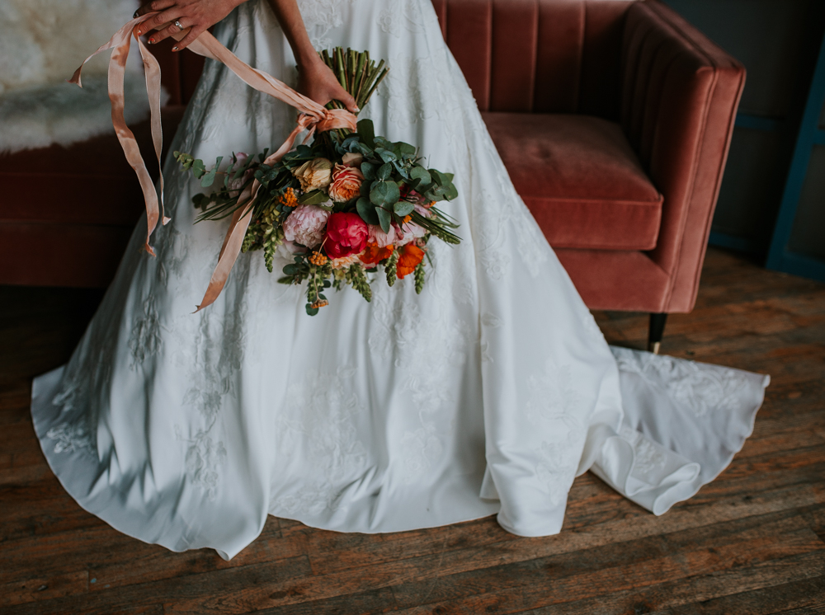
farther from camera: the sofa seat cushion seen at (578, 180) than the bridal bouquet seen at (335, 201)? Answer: Yes
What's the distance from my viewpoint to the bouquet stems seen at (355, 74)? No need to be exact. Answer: I'd estimate 6 ft.
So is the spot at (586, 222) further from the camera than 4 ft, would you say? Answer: Yes
